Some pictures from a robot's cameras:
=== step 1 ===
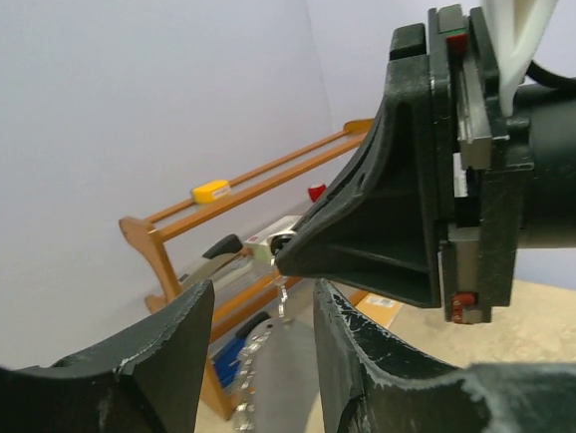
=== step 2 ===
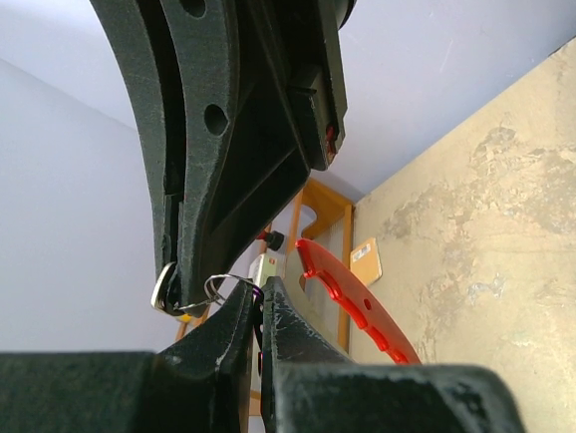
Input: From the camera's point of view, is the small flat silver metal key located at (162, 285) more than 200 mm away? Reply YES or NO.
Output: NO
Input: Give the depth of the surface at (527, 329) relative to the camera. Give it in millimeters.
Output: 452
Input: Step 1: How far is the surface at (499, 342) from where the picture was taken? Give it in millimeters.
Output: 554
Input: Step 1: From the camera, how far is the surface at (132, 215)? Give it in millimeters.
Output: 631
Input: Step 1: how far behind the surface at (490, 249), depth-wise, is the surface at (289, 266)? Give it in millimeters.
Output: 77
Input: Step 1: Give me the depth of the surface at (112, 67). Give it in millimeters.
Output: 590
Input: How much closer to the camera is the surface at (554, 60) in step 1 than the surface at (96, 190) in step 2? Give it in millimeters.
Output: 269
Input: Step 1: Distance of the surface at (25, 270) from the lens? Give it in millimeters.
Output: 540
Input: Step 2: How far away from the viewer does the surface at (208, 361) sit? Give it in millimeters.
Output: 74
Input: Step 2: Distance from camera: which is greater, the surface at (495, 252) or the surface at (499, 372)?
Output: surface at (495, 252)
